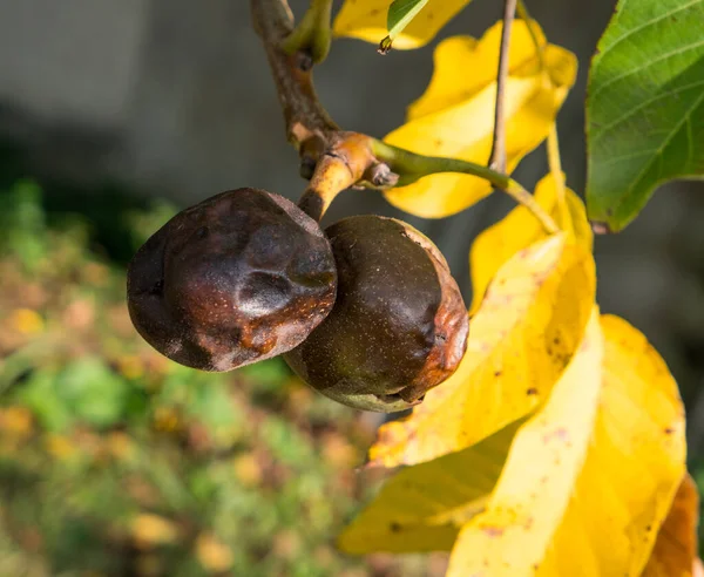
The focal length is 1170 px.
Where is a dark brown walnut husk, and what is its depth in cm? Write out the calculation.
Location: (232, 282)
Edges: (132, 314), (329, 249)
Span in pixels = √((329 − 132)² + (314 − 249)²) = 207 px
Physical span ≈ 4.1 cm
Distance = focal length × physical span ÷ span in pixels = 1170 × 4.1 ÷ 207 = 23.2 cm
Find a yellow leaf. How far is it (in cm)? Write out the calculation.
Location: (501, 354)
Edges: (396, 465), (588, 253)
Span in pixels = √((588 − 396)² + (465 − 253)²) = 286 px
Physical span ≈ 7.2 cm
Distance = focal length × physical span ÷ span in pixels = 1170 × 7.2 ÷ 286 = 29.5 cm
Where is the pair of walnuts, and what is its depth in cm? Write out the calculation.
Location: (300, 298)
Edges: (132, 263), (467, 331)
Span in pixels = √((467 − 132)² + (331 − 263)²) = 342 px
Physical span ≈ 7.0 cm
Distance = focal length × physical span ÷ span in pixels = 1170 × 7.0 ÷ 342 = 23.9 cm
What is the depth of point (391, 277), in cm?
25.2
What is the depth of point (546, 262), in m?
0.305
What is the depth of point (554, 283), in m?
0.304
